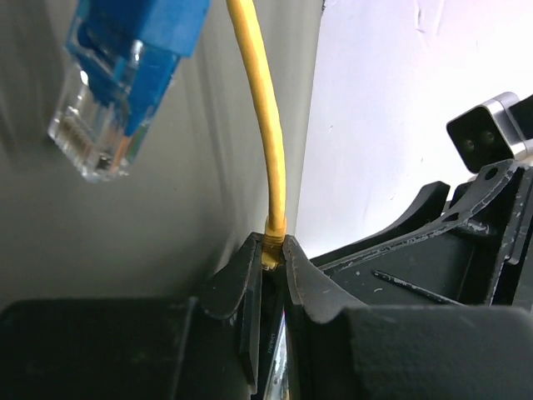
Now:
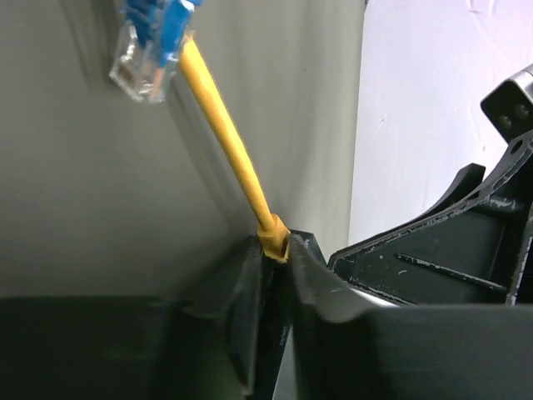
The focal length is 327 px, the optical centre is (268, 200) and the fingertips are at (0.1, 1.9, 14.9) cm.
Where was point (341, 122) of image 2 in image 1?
[295, 130]
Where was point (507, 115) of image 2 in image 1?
[471, 139]
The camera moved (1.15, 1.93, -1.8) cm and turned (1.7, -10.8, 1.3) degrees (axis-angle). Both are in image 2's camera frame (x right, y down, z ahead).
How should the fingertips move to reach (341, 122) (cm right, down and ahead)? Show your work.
Match in image 1: (295, 130)
Lens distortion: small
Corrected for the turn = (295, 130) rotated by (-1.7, 10.8, -1.3) degrees = (357, 137)
Disparity in x = 357 − 341 = 16 px
Pixels from centre = 357 − 268 = 89 px
Depth = (focal length × move right − pixels from centre × move ahead) / disparity = (327 × 1.15 − 89 × (-1.8)) / 16 = (376.05 − (-160.2)) / 16 = 536.25 / 16 = 33.5 cm
Right of the camera = (x − centre x) × depth / focal length = (341 − 268) × 33.5 / 327 = 7.5 cm
Down from the camera = (y − centre y) × depth / focal length = (122 − 200) × 33.5 / 327 = -8.0 cm
Offset = (right, down, depth) − fingertips = (7.5, -8.0, 33.5) − (0.1, 1.9, 14.9) = (7.4, -9.9, 18.6) cm
Would the fingertips close on that exact spot? no
